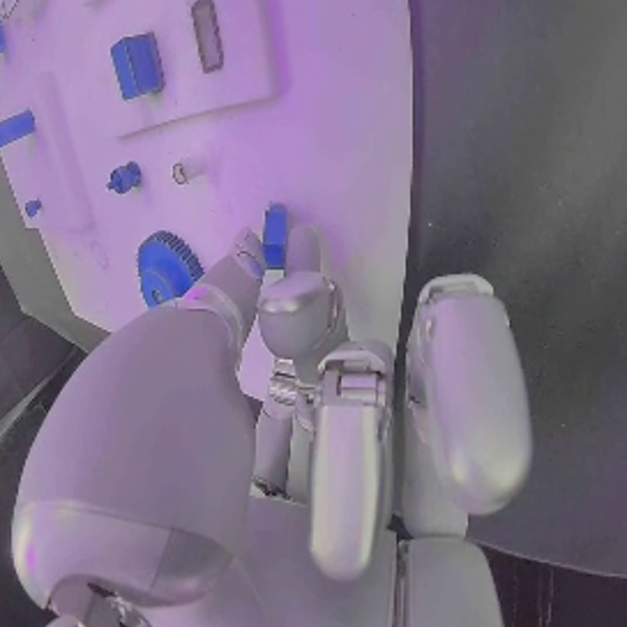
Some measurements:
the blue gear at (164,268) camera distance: 18.3 cm
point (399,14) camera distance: 8.9 cm
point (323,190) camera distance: 13.4 cm
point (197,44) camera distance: 10.8 cm
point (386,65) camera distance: 9.9 cm
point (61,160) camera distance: 17.5 cm
